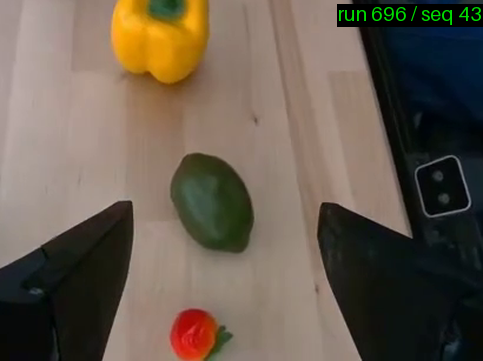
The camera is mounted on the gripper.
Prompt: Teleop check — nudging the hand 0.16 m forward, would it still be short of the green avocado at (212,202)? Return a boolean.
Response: false

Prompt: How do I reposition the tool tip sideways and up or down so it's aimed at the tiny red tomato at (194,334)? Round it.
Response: left by 0.01 m; down by 0.13 m

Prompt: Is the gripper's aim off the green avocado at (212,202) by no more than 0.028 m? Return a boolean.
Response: false

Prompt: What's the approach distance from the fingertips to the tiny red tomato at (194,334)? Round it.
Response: about 0.09 m

